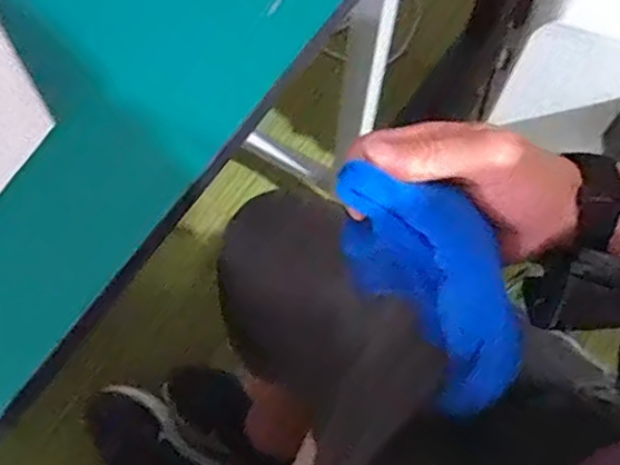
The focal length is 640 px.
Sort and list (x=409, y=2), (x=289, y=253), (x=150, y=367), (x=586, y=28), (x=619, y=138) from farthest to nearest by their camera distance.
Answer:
1. (x=409, y=2)
2. (x=150, y=367)
3. (x=619, y=138)
4. (x=586, y=28)
5. (x=289, y=253)

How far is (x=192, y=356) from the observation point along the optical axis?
1.040m

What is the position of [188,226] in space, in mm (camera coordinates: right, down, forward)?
(-207, -10, 1083)

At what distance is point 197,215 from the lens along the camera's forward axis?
107.6cm

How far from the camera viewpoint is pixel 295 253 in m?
0.544

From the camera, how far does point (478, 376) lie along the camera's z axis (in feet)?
1.173

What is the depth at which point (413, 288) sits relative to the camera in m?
0.342

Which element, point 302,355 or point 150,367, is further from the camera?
point 150,367

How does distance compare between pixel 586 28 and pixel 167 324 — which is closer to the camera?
pixel 586 28

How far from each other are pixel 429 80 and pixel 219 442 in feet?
2.635

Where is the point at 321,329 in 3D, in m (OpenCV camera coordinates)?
(0.010, 0.083, 0.543)

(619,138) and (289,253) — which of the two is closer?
(289,253)

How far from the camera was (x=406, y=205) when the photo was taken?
1.084ft

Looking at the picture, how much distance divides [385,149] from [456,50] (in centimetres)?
99.7

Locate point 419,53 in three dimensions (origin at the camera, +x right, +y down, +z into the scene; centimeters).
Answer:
(21.4, -35.0, 124.4)

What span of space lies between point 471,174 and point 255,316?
284 mm

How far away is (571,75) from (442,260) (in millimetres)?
479

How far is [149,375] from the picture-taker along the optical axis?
40.30 inches

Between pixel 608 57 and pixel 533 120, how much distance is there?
0.445 feet

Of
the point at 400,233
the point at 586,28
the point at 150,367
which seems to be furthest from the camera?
the point at 150,367

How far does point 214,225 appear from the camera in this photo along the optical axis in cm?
107.9

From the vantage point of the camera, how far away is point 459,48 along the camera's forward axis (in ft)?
4.081

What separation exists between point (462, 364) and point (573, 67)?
48.2 cm
